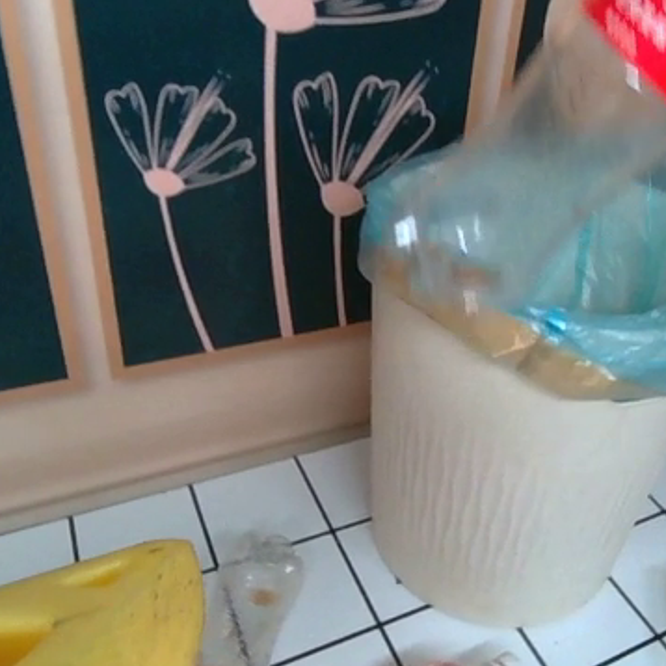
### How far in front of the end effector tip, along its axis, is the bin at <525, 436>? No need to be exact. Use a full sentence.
Along the tool axis, the bin at <525, 436> sits beyond the tool tip by 31 cm.

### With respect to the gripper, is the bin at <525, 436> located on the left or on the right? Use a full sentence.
In this image, the bin at <525, 436> sits on the gripper's right.

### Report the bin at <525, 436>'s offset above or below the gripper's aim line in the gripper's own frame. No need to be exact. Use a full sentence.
In the gripper's own frame, the vertical correction needed to align with the bin at <525, 436> is 21 cm down.

